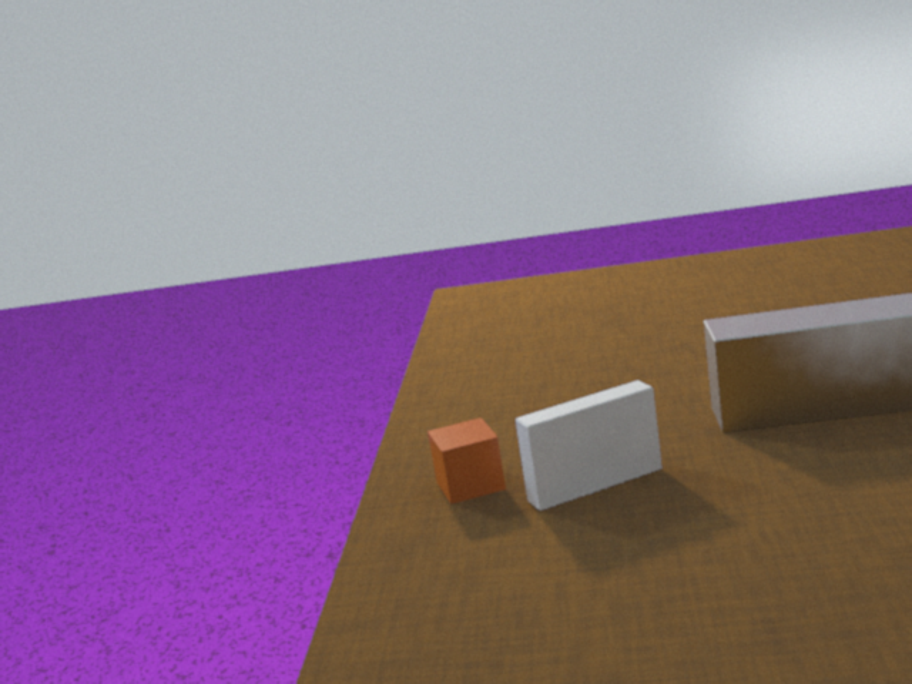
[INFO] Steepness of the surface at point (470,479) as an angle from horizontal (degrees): 90
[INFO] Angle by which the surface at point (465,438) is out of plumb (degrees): 88
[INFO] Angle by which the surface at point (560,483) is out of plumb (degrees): 0
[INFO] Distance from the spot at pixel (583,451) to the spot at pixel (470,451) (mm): 68
